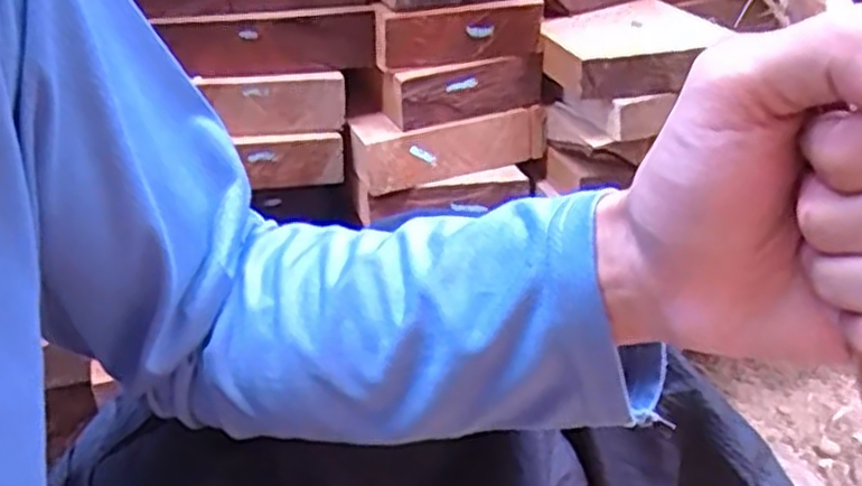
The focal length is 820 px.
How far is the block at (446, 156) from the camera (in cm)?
62.7
